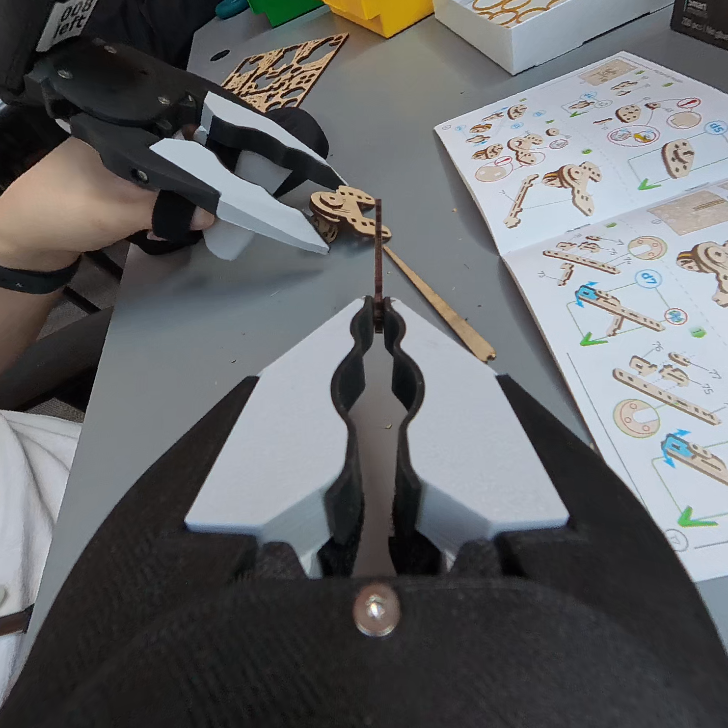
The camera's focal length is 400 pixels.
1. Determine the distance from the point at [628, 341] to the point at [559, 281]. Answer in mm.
40
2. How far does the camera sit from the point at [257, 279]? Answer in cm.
27
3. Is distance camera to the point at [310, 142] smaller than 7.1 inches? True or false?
False
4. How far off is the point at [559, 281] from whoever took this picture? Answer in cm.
18
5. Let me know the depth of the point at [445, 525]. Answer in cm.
7
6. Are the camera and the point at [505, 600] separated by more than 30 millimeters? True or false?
True
